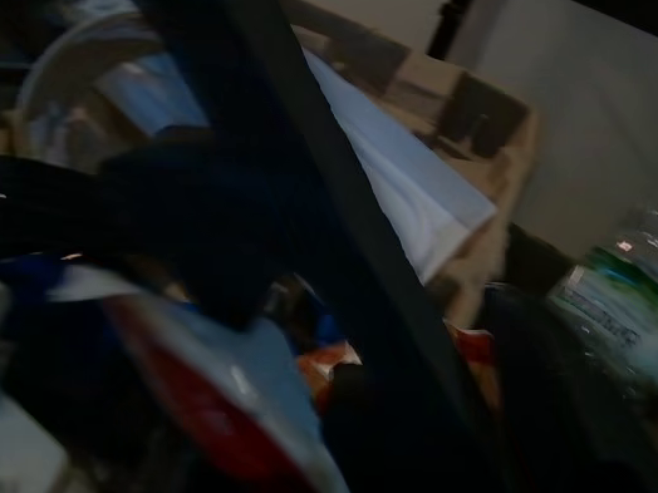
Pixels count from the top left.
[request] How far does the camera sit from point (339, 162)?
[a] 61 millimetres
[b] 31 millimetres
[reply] a
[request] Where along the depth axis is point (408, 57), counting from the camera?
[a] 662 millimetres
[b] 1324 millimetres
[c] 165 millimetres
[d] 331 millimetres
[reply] d
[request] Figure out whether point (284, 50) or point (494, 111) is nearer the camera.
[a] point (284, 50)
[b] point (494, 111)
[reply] a
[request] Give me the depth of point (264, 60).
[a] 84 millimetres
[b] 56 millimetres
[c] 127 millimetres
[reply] b
